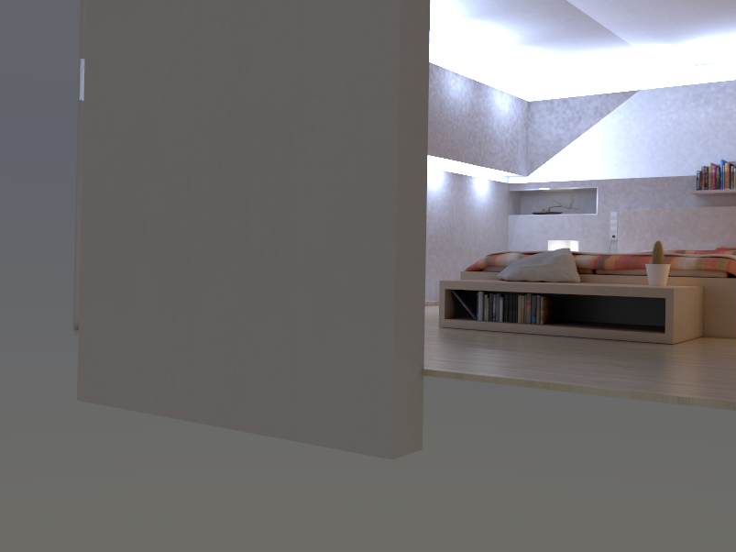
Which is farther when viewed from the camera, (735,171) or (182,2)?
(735,171)

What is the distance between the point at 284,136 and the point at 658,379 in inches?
70.9

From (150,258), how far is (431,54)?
13.5 ft

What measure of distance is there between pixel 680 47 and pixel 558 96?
1698 millimetres

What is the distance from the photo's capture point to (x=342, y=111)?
10.7 ft

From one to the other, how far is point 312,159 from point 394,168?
420 millimetres

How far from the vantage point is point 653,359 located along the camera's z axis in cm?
369

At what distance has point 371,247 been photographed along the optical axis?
3.18 m

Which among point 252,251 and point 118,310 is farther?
point 118,310

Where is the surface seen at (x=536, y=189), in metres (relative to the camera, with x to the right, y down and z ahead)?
(1.84, -0.95, 8.81)

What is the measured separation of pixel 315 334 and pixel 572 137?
5991mm

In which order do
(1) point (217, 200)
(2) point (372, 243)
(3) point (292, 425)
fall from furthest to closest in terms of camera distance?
(1) point (217, 200), (3) point (292, 425), (2) point (372, 243)

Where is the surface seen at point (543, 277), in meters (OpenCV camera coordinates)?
(1.14, 0.01, 5.25)

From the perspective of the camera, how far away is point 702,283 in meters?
4.91

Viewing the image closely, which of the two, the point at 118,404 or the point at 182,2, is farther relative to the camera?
the point at 118,404

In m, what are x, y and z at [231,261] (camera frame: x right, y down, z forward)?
(-0.61, -0.06, 3.64)

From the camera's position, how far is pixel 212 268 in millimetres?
3708

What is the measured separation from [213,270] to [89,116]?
1.22 m

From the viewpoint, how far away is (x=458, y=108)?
25.0 ft

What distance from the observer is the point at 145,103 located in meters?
3.99

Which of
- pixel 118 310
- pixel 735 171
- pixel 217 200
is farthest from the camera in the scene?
pixel 735 171

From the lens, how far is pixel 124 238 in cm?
408

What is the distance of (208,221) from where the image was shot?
3.72 m
